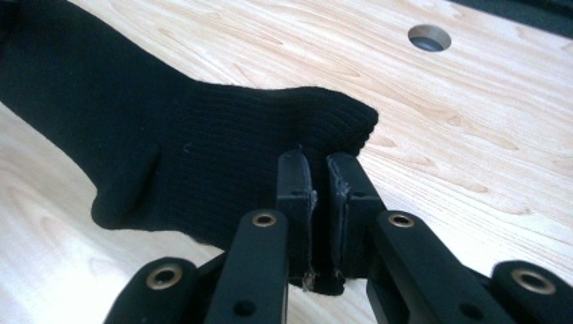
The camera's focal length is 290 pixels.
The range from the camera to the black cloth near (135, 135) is 0.140 m.
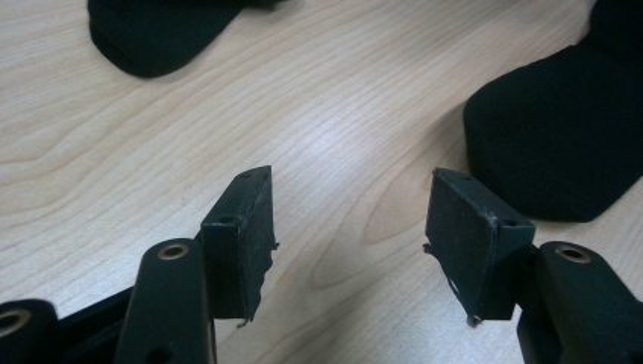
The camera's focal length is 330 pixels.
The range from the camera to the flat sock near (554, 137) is 0.167 m.
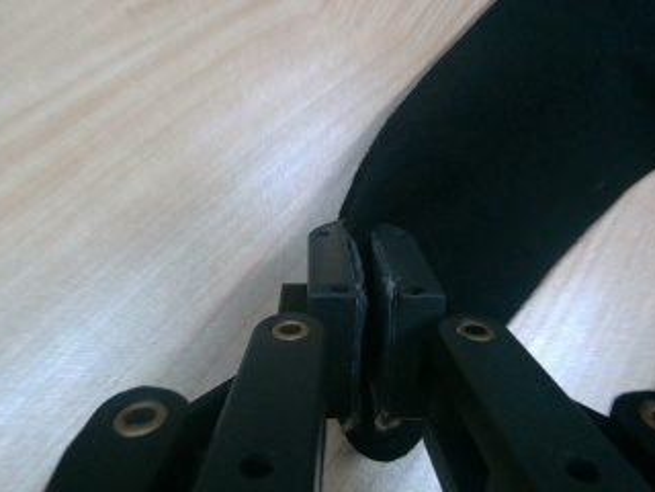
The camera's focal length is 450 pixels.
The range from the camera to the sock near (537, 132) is 0.148 m.
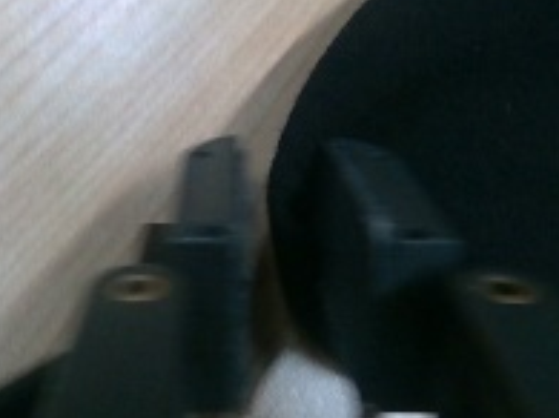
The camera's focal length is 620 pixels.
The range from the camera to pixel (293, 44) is 0.131 m.
